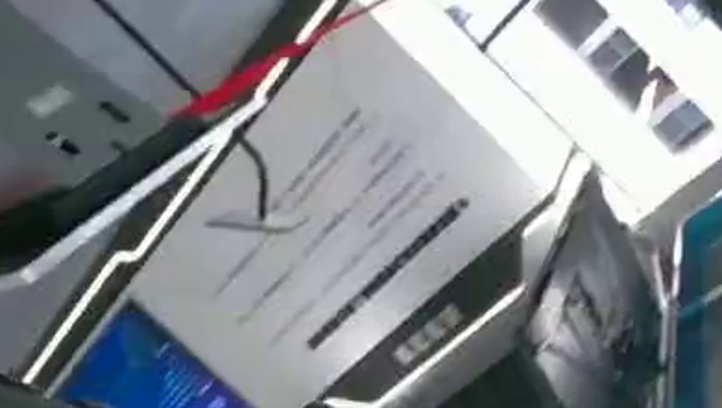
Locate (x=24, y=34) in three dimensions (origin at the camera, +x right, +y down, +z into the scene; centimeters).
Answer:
(-45.0, -22.6, 112.6)

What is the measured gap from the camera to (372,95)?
4.927 meters

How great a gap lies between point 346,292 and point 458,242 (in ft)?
2.823

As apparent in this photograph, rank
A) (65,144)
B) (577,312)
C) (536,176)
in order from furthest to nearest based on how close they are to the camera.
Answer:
(536,176), (577,312), (65,144)

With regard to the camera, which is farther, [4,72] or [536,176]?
[536,176]

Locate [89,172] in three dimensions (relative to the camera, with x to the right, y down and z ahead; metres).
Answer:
(-0.329, -0.036, 1.005)

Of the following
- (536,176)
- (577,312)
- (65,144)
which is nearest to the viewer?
(65,144)

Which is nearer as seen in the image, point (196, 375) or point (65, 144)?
point (65, 144)

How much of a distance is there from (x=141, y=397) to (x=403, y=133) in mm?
2957

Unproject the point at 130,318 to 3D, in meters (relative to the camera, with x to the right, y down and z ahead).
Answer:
(-1.669, 0.843, 5.879)

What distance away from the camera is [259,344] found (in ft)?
18.733

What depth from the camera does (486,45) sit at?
17.267 feet

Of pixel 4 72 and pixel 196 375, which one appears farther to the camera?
pixel 196 375

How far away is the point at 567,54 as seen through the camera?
5.202 m

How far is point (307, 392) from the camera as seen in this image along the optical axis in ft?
18.851

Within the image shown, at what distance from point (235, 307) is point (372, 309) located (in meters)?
0.988

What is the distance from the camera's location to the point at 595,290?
9.208 ft

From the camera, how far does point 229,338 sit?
5.762m

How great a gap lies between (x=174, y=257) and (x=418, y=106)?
2.048m

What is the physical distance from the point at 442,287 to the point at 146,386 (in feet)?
8.065

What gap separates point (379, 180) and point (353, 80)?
633 millimetres

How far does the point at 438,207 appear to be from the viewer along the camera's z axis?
16.582 feet

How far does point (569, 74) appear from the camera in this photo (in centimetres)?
523.0
